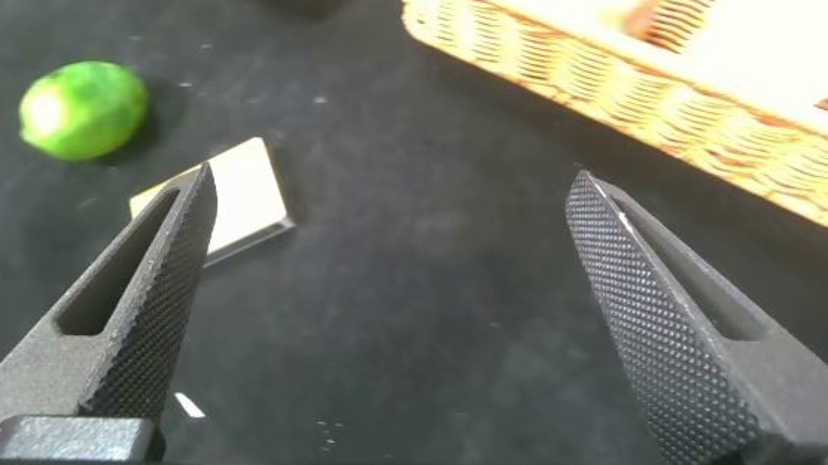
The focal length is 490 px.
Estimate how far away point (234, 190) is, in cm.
30.6
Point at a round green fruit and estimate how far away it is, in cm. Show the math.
Location: (85, 102)
Edges: (83, 63), (83, 158)
Size in the image = 158 - 63 = 95 px
Physical size ≈ 6.5 cm
Distance from the camera = focal length * physical size / size in the image = 490 * 6.5 / 95 = 33.5 cm
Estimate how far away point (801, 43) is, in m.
0.225
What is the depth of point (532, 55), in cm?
27.1
